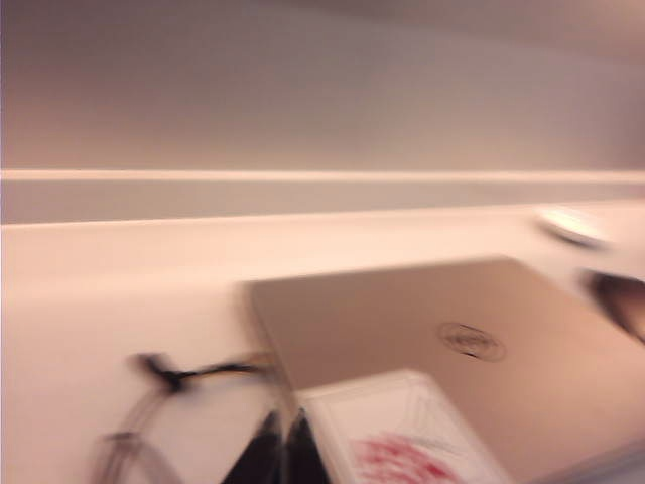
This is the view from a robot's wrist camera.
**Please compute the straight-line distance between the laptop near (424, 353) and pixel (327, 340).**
I get 7 centimeters.

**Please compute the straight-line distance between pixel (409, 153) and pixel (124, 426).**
I get 48 centimeters.

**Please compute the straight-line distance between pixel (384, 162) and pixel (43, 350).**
I get 44 centimeters.

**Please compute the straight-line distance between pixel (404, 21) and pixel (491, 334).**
I get 37 centimeters.

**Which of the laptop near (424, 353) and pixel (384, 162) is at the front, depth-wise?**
The laptop near (424, 353) is nearer.

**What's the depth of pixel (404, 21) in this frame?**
Its depth is about 54 centimeters.

